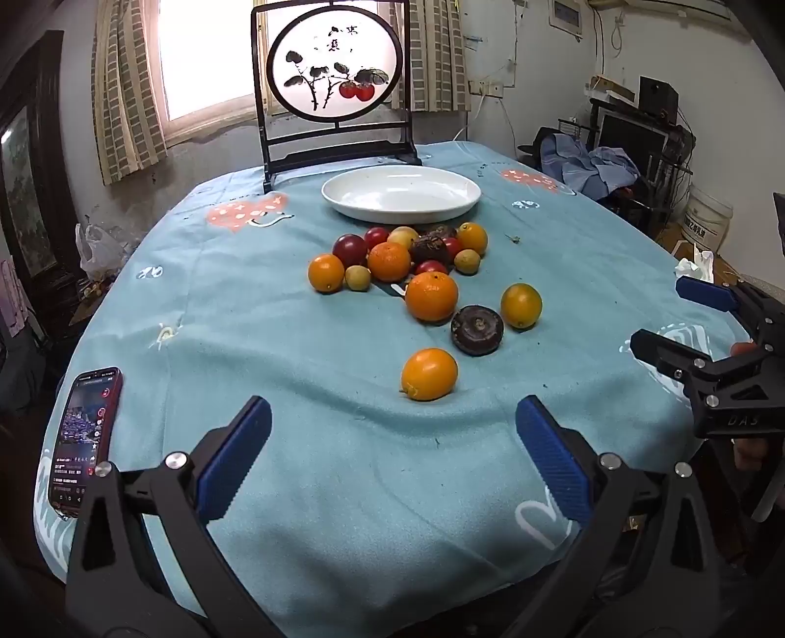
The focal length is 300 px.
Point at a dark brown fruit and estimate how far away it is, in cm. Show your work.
Position in the image: (477, 329)
Edges: (450, 330), (503, 330)
Size in the image = 503 − 450 = 53 px
True size ≈ 4.3 cm
Depth = focal length × true size / size in the image = 300 × 4.3 / 53 = 24.3 cm
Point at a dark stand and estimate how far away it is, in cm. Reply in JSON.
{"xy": [334, 84], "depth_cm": 52.0}
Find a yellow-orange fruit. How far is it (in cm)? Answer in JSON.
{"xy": [521, 305], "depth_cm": 23.7}
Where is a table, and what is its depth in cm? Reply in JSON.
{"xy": [295, 491], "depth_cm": 14.5}
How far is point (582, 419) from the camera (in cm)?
16.4
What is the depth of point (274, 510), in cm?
13.3
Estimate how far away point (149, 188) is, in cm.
94.8
